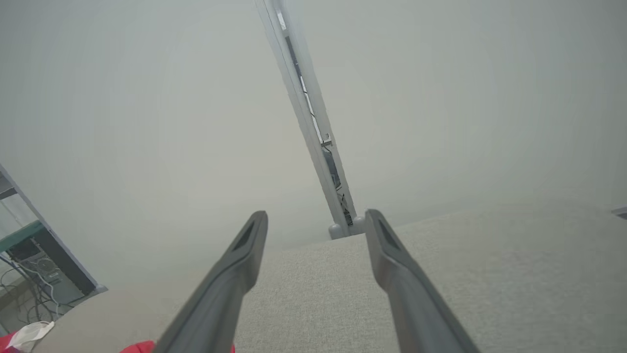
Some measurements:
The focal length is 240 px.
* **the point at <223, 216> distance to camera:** 76.2 cm.
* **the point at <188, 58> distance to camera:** 58.5 cm.
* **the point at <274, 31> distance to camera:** 55.1 cm.
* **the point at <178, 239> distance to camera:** 81.4 cm.
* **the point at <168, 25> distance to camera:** 55.9 cm.
